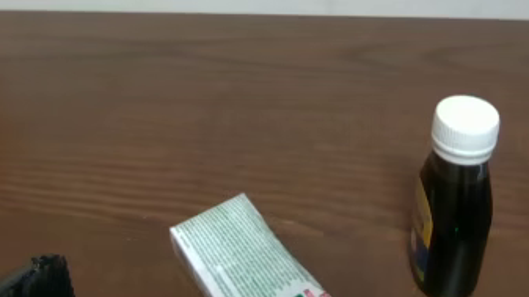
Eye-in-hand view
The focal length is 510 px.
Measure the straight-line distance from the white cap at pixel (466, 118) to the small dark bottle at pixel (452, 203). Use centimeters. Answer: That's roughly 4.3 centimeters.
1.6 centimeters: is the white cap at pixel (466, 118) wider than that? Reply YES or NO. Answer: YES
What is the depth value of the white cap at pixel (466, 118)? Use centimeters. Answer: The camera is 23.1 centimeters from the white cap at pixel (466, 118).
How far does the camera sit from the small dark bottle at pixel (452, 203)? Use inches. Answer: Somewhere near 9.6 inches.
